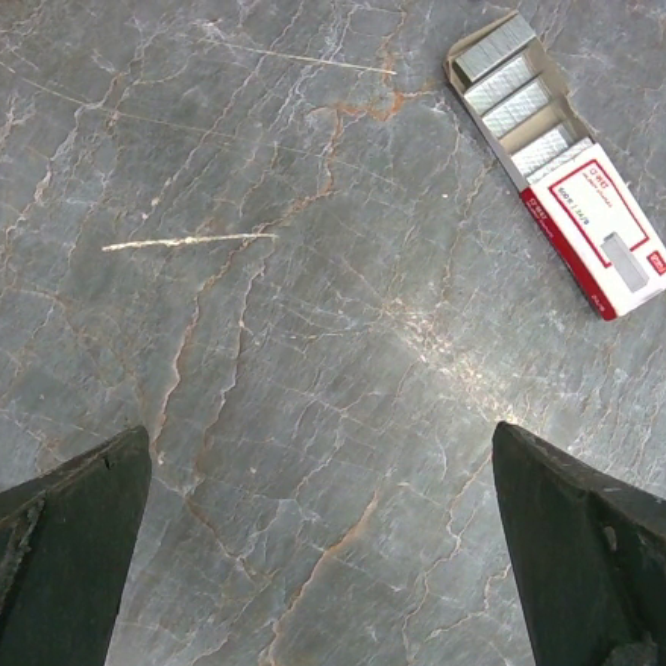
Say whether the thin pale scratch located at 238,235 is less than 0.2 metres from the pincer tips.
A) No
B) Yes
B) Yes
Say whether the box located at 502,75 is less than 0.12 metres from the pincer tips.
A) No
B) Yes
A) No
